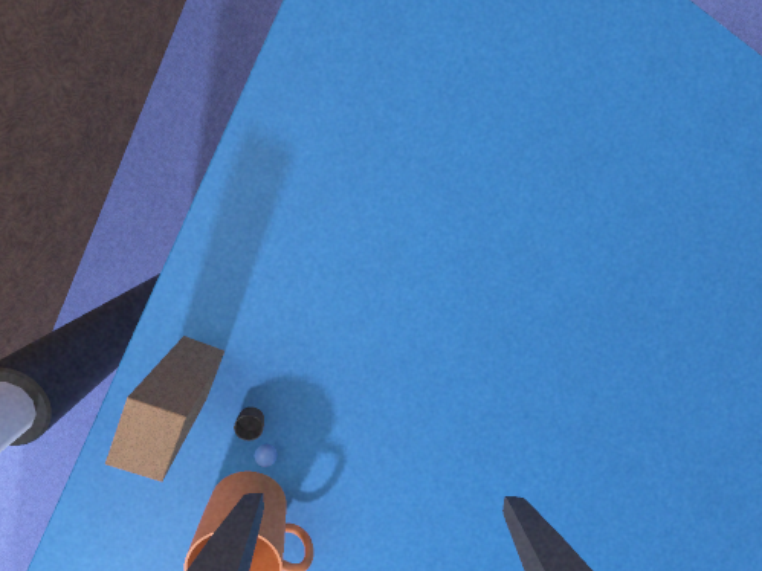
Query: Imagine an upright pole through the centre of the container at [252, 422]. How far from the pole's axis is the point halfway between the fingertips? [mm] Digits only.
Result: 189
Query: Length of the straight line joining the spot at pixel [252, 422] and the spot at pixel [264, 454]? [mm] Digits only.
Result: 38
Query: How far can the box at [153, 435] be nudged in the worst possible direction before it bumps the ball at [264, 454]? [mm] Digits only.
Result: 78
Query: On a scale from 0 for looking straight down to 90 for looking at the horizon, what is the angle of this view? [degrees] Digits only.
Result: 14
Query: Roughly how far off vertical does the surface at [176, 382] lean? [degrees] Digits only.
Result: 0
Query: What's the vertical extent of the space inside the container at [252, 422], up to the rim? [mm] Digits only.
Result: 18
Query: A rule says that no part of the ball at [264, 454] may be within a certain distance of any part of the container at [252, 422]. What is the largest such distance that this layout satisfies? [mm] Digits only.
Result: 15
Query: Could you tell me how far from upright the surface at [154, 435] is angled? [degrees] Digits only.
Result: 90
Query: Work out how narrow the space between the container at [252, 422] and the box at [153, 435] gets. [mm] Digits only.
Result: 38
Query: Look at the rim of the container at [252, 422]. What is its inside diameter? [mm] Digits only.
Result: 28
